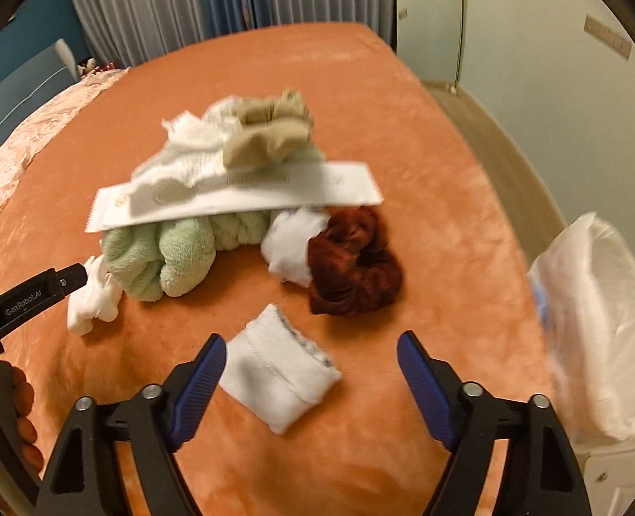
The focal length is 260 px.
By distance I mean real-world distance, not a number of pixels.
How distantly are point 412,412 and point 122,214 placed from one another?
9.04 inches

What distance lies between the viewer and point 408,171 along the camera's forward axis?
24.8cm

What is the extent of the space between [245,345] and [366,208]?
10.4cm

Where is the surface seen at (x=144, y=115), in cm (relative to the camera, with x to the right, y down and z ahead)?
(-37.3, -31.6, 42.3)

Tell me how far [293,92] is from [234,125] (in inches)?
2.64

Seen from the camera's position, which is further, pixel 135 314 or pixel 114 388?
pixel 135 314

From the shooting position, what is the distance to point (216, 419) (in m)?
0.137

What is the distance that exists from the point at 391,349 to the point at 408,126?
27.7 cm

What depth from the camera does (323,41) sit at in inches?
24.02

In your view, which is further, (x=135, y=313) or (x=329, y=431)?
(x=135, y=313)

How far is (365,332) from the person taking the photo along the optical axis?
0.165 meters

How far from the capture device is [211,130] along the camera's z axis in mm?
179

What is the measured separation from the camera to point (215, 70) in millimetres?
523

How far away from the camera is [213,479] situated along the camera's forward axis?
0.113m

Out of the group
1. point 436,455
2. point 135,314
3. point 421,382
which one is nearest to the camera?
point 421,382

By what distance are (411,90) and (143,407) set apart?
0.509 m

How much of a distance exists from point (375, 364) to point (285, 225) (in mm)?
105

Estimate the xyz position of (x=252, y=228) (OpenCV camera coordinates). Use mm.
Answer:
(-47, -22, 186)

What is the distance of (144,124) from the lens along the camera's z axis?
39.3cm

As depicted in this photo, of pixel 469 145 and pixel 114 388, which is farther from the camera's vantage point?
pixel 469 145

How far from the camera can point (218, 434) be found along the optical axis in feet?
0.433

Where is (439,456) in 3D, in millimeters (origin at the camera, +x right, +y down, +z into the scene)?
(77, 121, 116)

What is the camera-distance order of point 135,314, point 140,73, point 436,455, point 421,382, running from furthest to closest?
point 140,73, point 135,314, point 436,455, point 421,382
